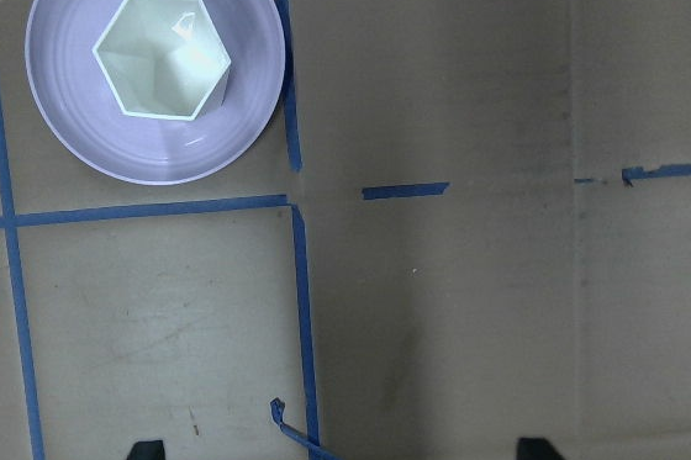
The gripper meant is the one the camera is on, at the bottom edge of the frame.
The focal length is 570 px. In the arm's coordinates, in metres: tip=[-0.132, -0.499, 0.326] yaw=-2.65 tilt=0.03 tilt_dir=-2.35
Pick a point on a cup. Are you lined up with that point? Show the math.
Cup: at (163, 56)
Spot straight below the gripper: (302, 270)
Error right in the picture ≈ -0.110 m
Error up in the picture ≈ 0.177 m
Picture right, in the arm's axes = (cos(yaw), sin(yaw)) = (cos(-2.65), sin(-2.65)) = (-0.882, -0.472)
Picture up, in the arm's axes = (-sin(yaw), cos(yaw)) = (0.472, -0.882)
Move = error right × picture right + error up × picture up = -0.110 × (-0.882, -0.472) + 0.177 × (0.472, -0.882) = (0.181, -0.104) m
Goal = tip + move = (-0.132, -0.499) + (0.181, -0.104) = (0.049, -0.603) m
Length of the move = √(0.181² + (-0.104)²) = 0.209 m
Lined up (within 0.02 m)? 0.209 ≥ 0.02, so no
